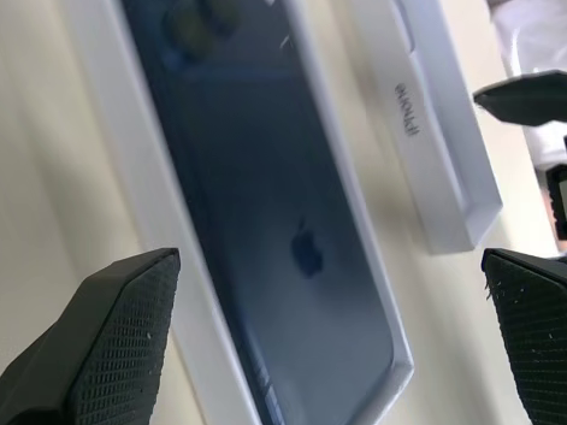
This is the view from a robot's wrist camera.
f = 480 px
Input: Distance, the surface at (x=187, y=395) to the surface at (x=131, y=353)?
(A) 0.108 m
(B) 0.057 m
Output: B
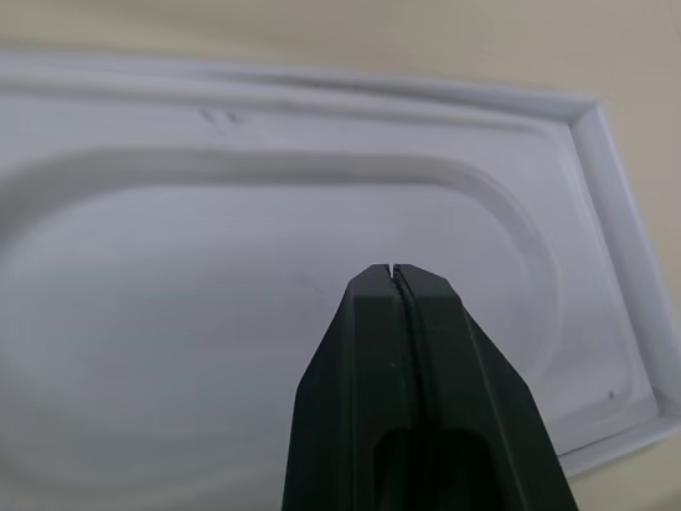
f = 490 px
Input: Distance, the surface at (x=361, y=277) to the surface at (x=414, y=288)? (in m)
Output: 0.009 m
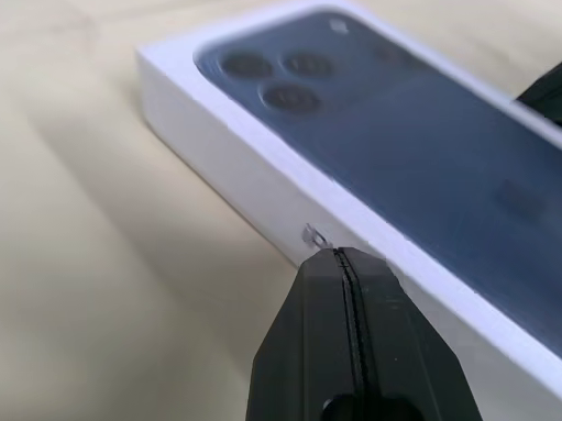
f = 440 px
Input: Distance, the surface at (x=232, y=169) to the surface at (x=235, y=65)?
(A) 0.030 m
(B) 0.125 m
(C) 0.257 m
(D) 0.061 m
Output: A
